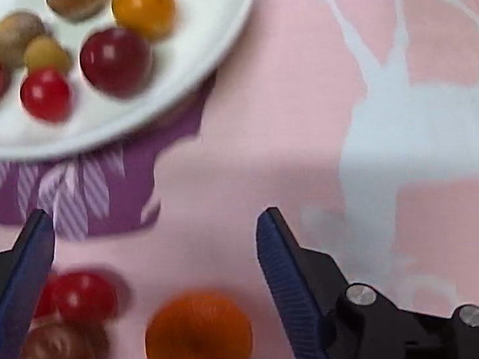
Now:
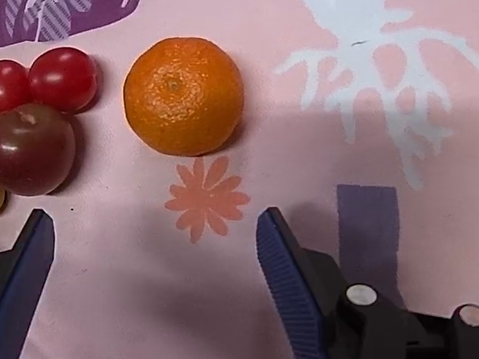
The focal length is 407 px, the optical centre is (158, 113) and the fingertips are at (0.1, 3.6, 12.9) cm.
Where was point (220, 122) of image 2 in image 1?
out of view
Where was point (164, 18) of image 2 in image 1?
[183, 240]
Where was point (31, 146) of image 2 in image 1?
out of view
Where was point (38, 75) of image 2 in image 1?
[60, 294]
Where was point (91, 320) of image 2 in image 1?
out of view
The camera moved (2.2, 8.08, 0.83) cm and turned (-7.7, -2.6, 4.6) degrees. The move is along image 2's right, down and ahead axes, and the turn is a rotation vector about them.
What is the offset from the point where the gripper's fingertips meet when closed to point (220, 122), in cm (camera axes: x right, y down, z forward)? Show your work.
Same point in image 1: out of view, so can't triangulate
Depth: about 14.1 cm
Right of the camera = (x - centre x) * depth / focal length = (220 - 158) * 14.1 / 407 = 2.1 cm
Down from the camera = (y - centre y) * depth / focal length = (122 - 113) * 14.1 / 407 = 0.3 cm
From the fingertips = (right, down, depth) - fingertips = (2.1, 0.3, 14.1) - (0.1, 3.6, 12.9) = (2.0, -3.3, 1.2) cm
If I closed now, would that point be between the fingertips? no
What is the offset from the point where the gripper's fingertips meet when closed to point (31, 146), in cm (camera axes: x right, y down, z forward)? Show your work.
Same point in image 1: out of view, so can't triangulate
Depth: about 15.3 cm
Right of the camera: about -5.0 cm
Down from the camera: about 1.3 cm
From the fingertips = (right, down, depth) - fingertips = (-5.0, 1.3, 15.3) - (0.1, 3.6, 12.9) = (-5.1, -2.3, 2.4) cm
If I closed now, would that point be between the fingertips? no
